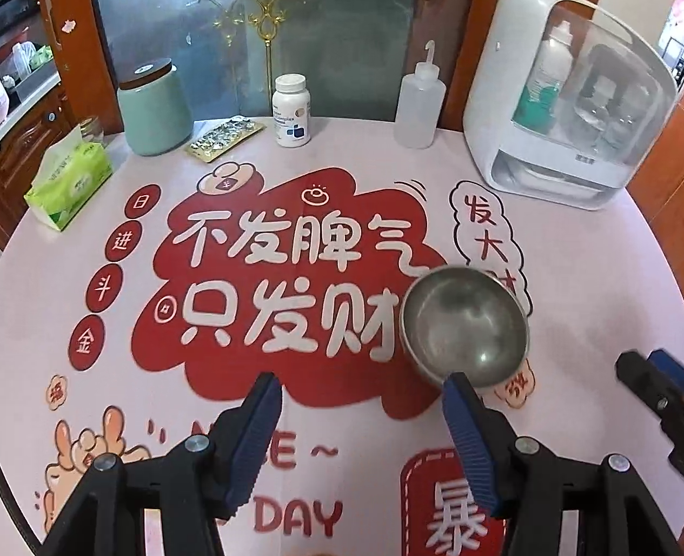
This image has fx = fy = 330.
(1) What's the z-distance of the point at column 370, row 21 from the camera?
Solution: The camera is 15.3 in from the point at column 370, row 21.
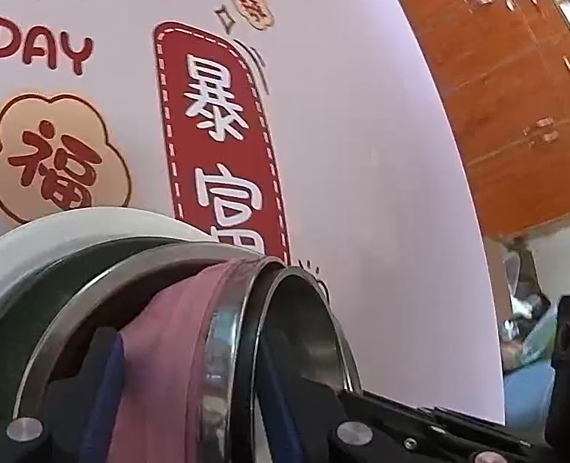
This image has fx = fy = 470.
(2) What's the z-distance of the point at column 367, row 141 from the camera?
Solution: The camera is 18.4 in from the point at column 367, row 141.
